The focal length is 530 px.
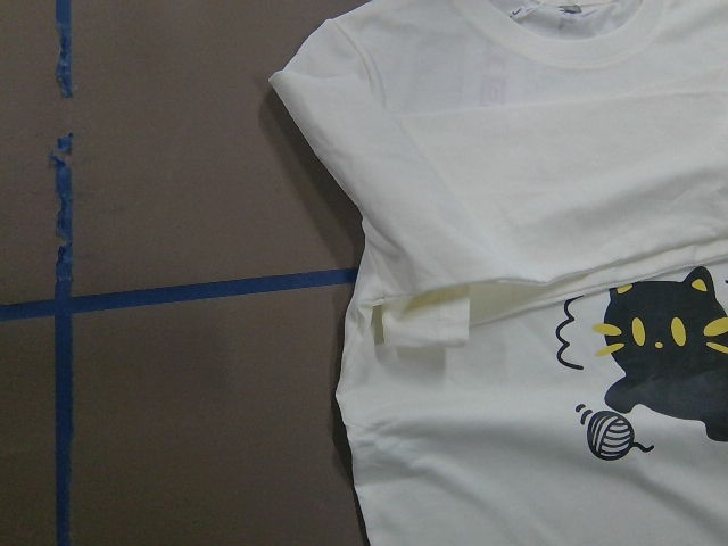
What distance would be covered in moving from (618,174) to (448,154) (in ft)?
0.426

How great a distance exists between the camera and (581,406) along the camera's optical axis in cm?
33.9

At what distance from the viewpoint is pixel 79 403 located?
12.03 inches

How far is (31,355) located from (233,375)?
11.7 cm

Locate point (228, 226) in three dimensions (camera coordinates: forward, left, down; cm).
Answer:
(34.6, 8.9, -3.2)

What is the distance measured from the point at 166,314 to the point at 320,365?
0.099 meters

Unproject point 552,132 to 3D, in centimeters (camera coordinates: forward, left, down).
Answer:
(40.1, -14.2, -10.9)

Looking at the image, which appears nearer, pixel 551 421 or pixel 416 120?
pixel 551 421

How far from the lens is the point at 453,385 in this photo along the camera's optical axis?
338 mm

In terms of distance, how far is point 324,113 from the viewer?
35.7 centimetres

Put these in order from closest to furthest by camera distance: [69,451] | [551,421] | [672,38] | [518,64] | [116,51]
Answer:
[69,451], [551,421], [116,51], [518,64], [672,38]

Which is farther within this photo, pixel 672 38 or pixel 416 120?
pixel 672 38

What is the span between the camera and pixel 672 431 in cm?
34.2

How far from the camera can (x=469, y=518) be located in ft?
1.039

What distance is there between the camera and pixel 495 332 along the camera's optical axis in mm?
350

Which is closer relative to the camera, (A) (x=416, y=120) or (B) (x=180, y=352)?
(B) (x=180, y=352)

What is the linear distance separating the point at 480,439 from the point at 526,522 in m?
0.055

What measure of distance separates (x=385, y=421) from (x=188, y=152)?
0.218 meters

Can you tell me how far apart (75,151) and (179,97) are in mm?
77

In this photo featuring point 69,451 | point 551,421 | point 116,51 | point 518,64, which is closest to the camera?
point 69,451

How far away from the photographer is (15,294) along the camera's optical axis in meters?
0.317

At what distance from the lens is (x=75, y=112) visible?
352 millimetres

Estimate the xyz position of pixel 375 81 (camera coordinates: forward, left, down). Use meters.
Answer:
(0.393, -0.008, -0.145)
